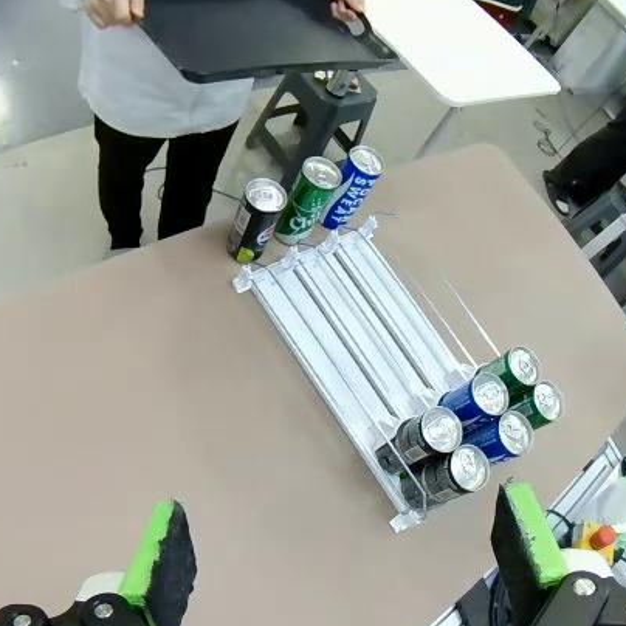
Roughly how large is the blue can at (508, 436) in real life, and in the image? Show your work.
Actual size ≈ 6.1 cm
Opposite edges: (483, 451), (529, 424)
Apparent size = sqrt((529 - 483)^2 + (451 - 424)^2) = 53 px
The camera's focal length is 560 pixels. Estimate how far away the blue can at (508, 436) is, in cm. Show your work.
Distance from the camera = focal length * actual size / apparent size = 560 * 6.1 / 53 = 64.5 cm
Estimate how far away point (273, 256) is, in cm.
75.8
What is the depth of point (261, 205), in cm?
65.0
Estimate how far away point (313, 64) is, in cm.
72.3
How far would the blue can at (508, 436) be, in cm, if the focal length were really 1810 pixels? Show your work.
Distance from the camera = focal length * actual size / apparent size = 1810 * 6.1 / 53 = 208.3 cm
